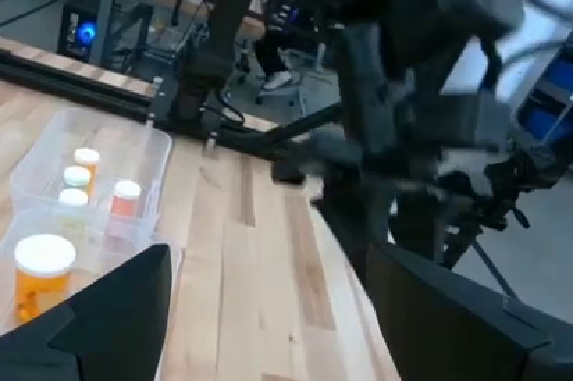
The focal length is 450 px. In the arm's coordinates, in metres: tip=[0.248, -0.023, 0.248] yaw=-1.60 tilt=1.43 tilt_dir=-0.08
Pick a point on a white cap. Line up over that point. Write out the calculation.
White cap: pixel (43, 250)
Spot straight below the gripper: below the picture
Gap right in the picture ≈ -0.099 m
Gap up in the picture ≈ 0.199 m
Picture right, in the arm's axes = (cos(yaw), sin(yaw)) = (cos(-1.60), sin(-1.60)) = (-0.029, -1.000)
Picture up, in the arm's axes = (-sin(yaw), cos(yaw)) = (1.000, -0.029)
Move = gap right · picture right + gap up · picture up = -0.099 · (-0.029, -1.000) + 0.199 · (1.000, -0.029) = (0.202, 0.093) m
Target = tip + move = (0.248, -0.023) + (0.202, 0.093) = (0.450, 0.070) m
Length of the move = √(0.202² + 0.093²) = 0.222 m
Lined up to begin with (within 0.02 m)? 0.222 ≥ 0.02, so no
